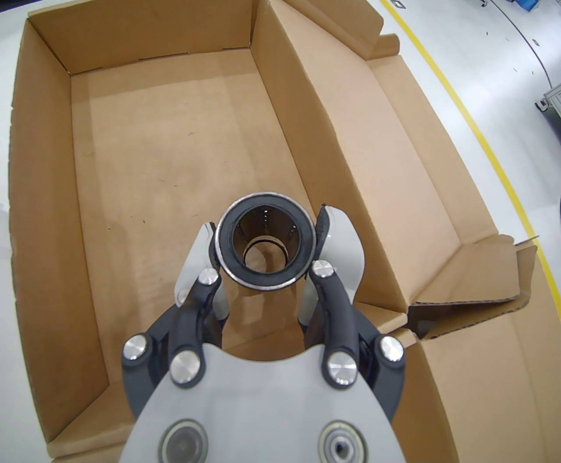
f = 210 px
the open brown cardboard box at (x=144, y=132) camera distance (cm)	20
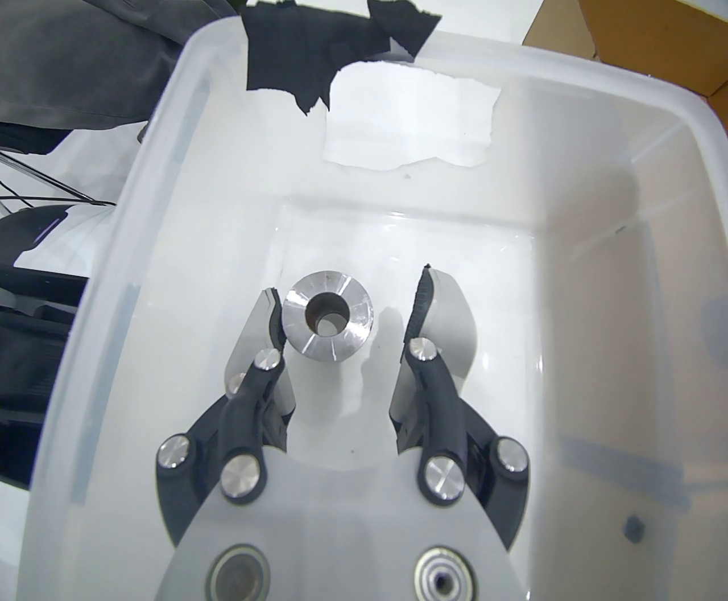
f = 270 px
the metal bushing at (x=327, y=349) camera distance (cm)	11
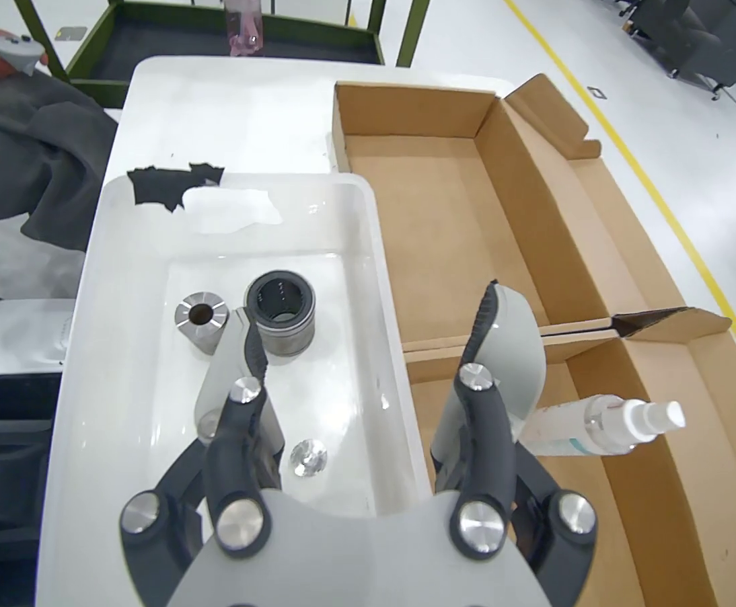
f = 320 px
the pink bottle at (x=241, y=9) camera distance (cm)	62
